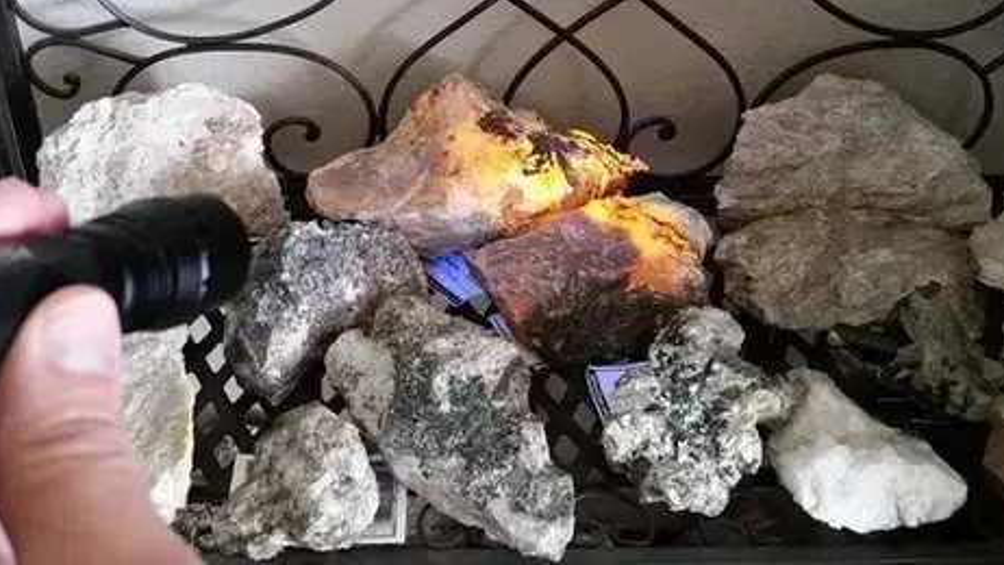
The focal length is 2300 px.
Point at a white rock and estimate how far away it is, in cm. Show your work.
Location: (850, 159)
Opposite edges: (735, 151), (979, 170)
Span in pixels = sqrt((979 - 735)^2 + (170 - 151)^2) = 245 px
True span: about 11.0 cm
Distance from the camera = focal length * true span / span in pixels = 2300 * 11.0 / 245 = 103.3 cm
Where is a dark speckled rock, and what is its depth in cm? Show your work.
Location: (598, 277)
Opposite edges: (498, 303), (707, 250)
Span in pixels = sqrt((707 - 498)^2 + (303 - 250)^2) = 216 px
True span: about 9.4 cm
Distance from the camera = focal length * true span / span in pixels = 2300 * 9.4 / 216 = 100.1 cm
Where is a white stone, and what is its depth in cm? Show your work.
Location: (164, 155)
Opposite edges: (40, 148), (264, 161)
Span in pixels = sqrt((264 - 40)^2 + (161 - 148)^2) = 224 px
True span: about 10.0 cm
Distance from the camera = focal length * true span / span in pixels = 2300 * 10.0 / 224 = 102.7 cm
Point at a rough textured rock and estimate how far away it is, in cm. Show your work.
Location: (468, 172)
Opposite edges: (307, 190), (642, 164)
Span in pixels = sqrt((642 - 307)^2 + (190 - 164)^2) = 336 px
True span: about 15.1 cm
Distance from the camera = focal length * true span / span in pixels = 2300 * 15.1 / 336 = 103.4 cm
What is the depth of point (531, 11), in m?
1.042
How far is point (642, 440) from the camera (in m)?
0.955
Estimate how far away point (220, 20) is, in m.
1.068
